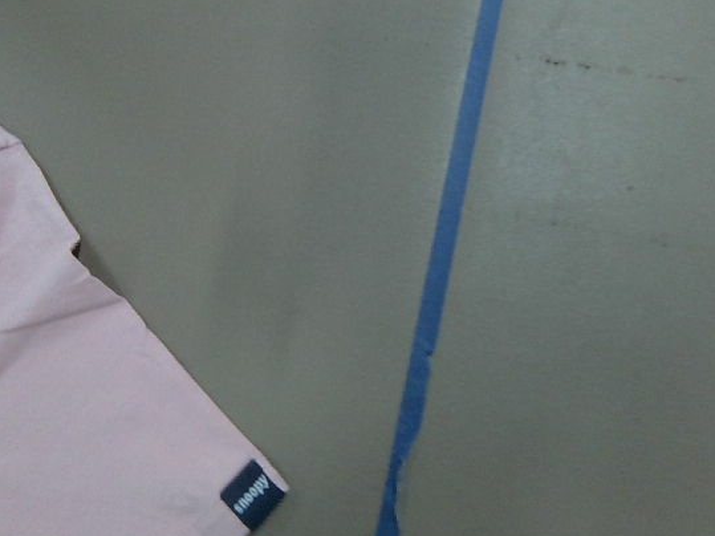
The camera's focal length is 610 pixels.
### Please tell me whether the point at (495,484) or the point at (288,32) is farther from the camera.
point at (288,32)

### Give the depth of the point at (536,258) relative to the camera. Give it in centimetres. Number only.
26.5

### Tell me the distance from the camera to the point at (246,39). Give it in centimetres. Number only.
30.3

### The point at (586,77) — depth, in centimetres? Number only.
28.2

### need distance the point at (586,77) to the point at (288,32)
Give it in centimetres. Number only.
14.5

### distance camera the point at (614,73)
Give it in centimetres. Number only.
28.1

